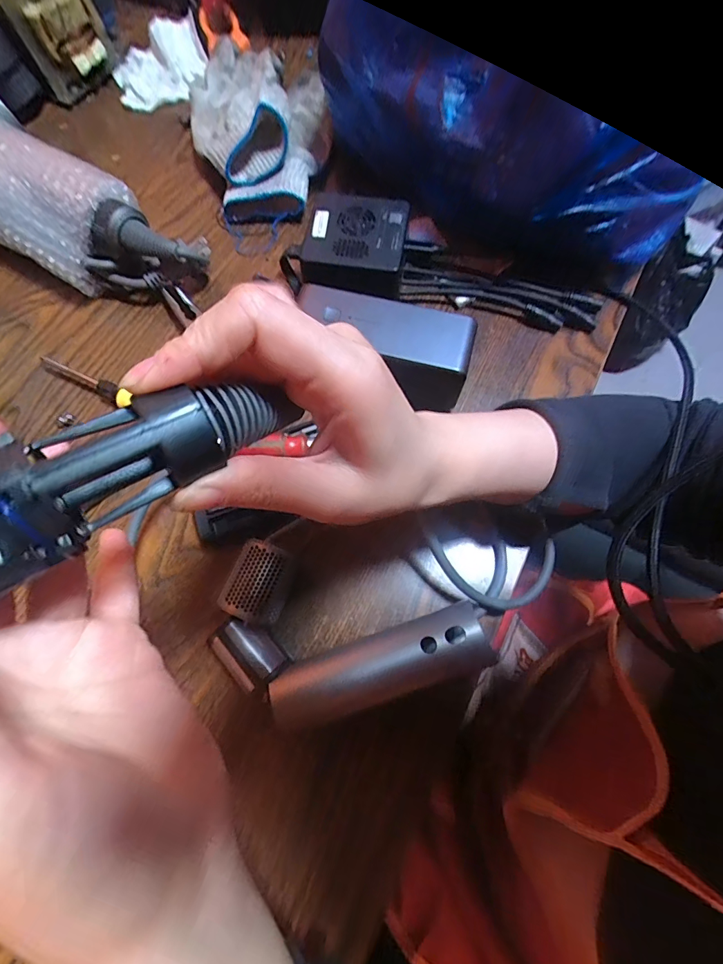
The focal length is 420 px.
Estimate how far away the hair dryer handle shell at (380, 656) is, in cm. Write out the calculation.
Edges: (271, 710), (486, 630)
Actual size: about 13.6 cm
Size in pixels = sqrt((486 - 271)^2 + (710 - 630)^2) = 229 px
Depth = focal length * actual size / size in pixels = 420 * 13.6 / 229 = 24.9 cm
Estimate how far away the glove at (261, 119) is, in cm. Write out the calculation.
Edges: (230, 39), (230, 223)
Actual size: about 17.5 cm
Size in pixels = 223 - 39 = 184 px
Depth = focal length * actual size / size in pixels = 420 * 17.5 / 184 = 39.9 cm
